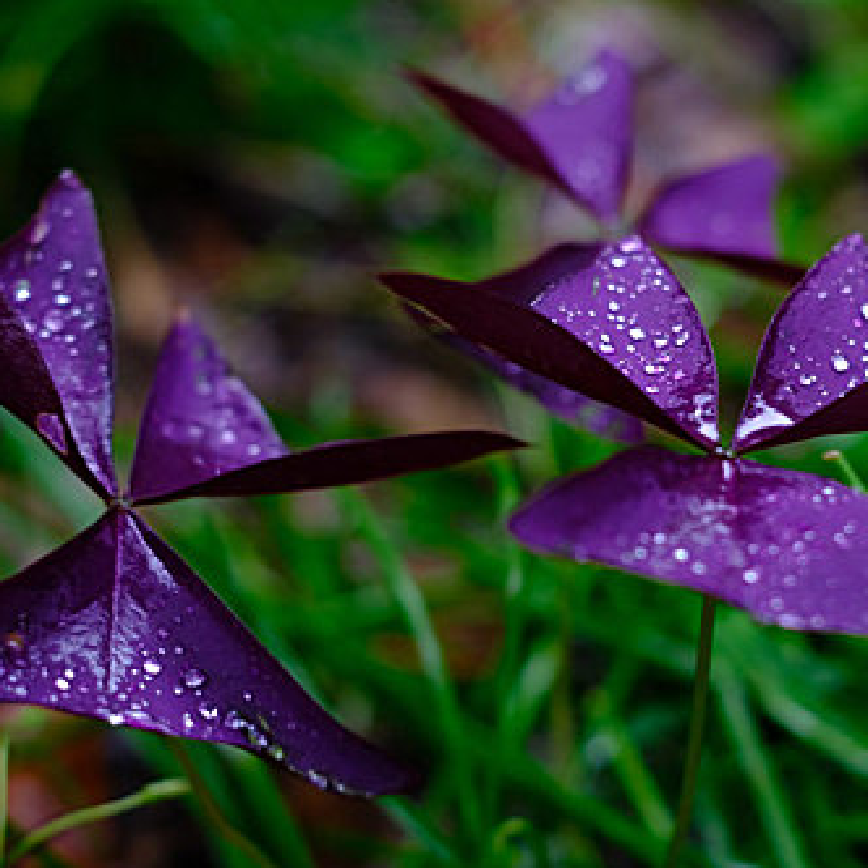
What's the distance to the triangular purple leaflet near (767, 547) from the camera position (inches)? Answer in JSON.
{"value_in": 5.3}
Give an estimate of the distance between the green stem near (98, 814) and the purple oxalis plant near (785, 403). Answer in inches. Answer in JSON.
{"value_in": 3.3}
